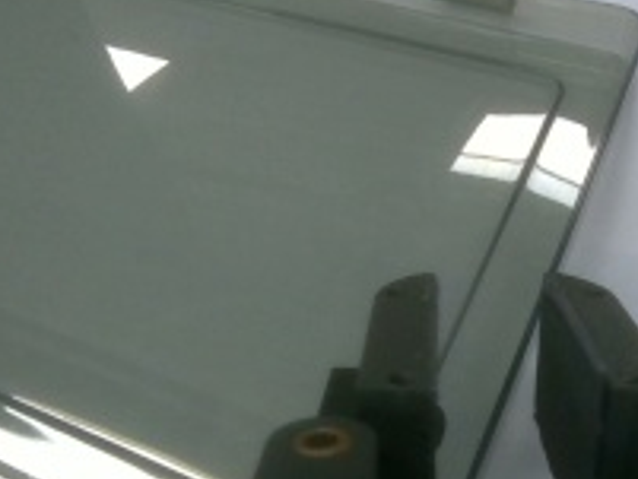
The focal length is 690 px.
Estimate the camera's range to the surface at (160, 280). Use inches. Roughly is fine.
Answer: 6 inches
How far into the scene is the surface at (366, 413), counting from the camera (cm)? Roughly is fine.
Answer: 7 centimeters
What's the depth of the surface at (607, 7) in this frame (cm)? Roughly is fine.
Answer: 16 centimeters
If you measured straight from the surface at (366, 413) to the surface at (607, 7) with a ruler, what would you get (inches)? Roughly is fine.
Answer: 5 inches
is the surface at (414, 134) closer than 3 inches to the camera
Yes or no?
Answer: No
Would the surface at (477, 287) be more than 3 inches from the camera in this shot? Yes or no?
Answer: Yes
